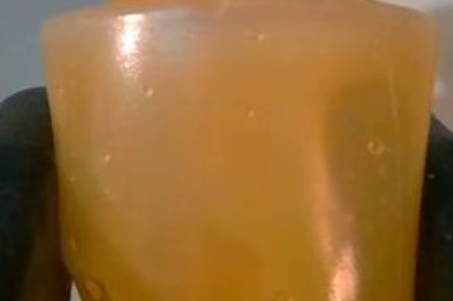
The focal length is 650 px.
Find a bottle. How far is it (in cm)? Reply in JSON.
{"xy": [241, 100], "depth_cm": 6.4}
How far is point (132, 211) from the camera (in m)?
0.07
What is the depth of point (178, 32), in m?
0.07
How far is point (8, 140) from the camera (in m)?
0.07
